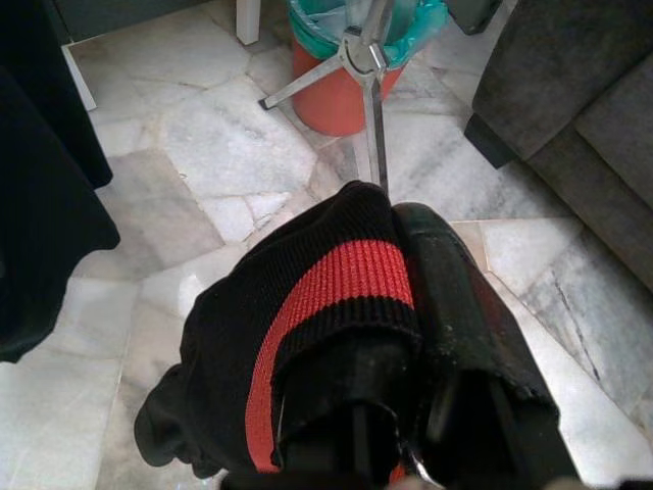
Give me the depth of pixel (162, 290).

That's 69.1 centimeters.

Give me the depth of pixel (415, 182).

That's 89.2 centimeters.

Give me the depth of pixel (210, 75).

That's 87.9 centimeters.

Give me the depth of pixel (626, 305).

That's 89.0 centimeters.

